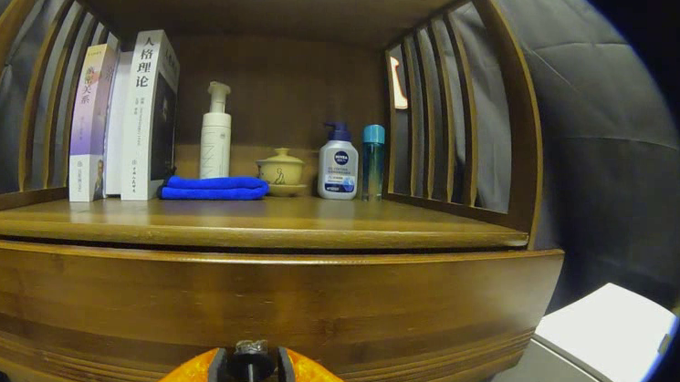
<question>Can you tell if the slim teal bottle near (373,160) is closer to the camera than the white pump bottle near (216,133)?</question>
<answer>No</answer>
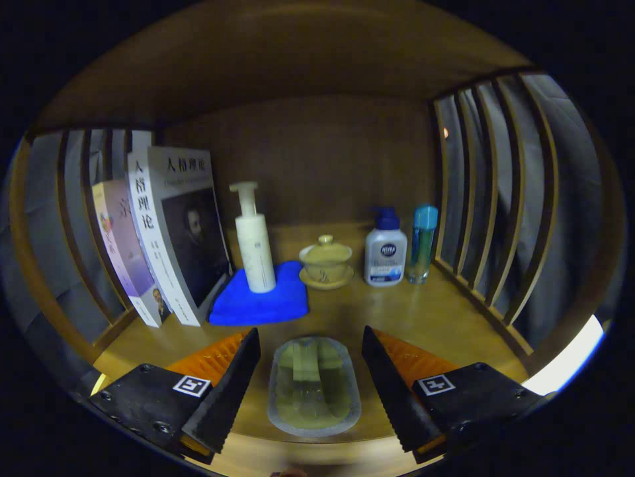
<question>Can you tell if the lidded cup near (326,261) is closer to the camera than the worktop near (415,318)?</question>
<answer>No</answer>
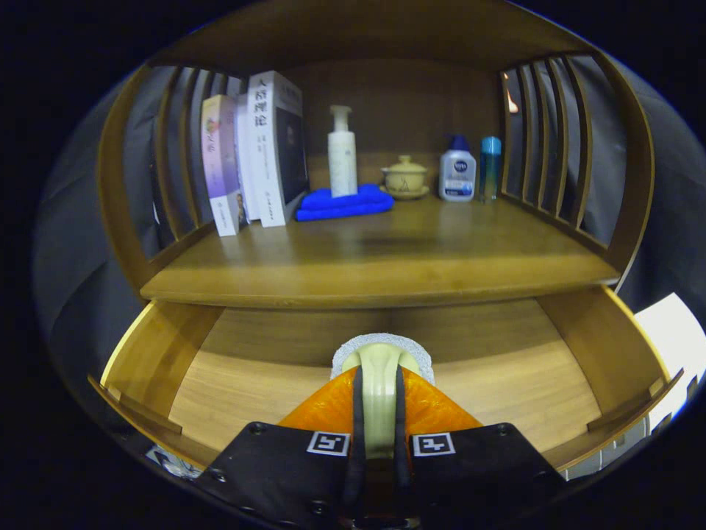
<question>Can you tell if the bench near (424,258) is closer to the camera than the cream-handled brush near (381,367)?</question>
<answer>No</answer>
